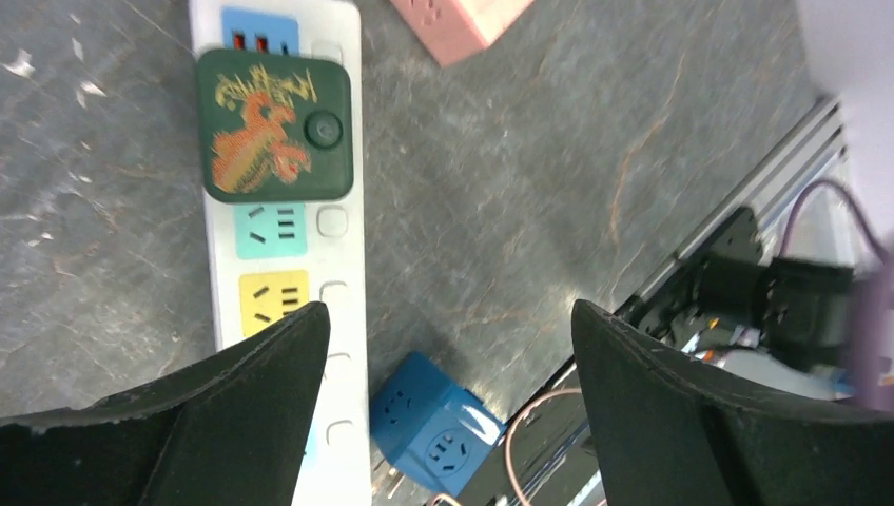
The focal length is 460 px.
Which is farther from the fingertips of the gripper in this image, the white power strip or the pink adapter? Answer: the pink adapter
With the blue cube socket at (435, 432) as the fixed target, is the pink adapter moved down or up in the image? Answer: down
